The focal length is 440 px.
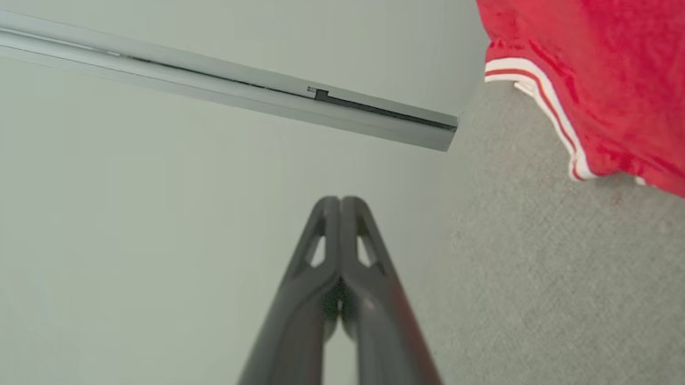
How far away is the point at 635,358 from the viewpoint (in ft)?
0.57

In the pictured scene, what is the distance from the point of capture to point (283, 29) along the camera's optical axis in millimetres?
679

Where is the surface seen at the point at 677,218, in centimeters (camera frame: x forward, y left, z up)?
(16.7, -12.9, -1.0)

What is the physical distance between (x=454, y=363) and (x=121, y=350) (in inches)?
40.44

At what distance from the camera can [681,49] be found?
153mm

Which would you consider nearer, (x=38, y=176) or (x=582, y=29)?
(x=582, y=29)

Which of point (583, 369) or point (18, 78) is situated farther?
point (18, 78)

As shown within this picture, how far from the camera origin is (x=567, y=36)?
0.648 feet

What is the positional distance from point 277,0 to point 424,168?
38.0 cm

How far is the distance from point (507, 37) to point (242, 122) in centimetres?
55.2

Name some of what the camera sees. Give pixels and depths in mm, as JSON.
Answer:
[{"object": "garment", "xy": [617, 4], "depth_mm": 168}]

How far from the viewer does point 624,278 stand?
0.18 metres

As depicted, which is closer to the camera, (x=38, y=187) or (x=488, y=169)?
(x=488, y=169)

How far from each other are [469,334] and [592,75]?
189 millimetres

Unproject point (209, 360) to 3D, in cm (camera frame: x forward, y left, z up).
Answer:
(112.8, 33.8, -42.7)

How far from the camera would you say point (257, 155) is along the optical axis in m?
0.79

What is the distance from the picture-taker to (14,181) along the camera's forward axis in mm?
818

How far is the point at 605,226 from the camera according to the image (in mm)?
200
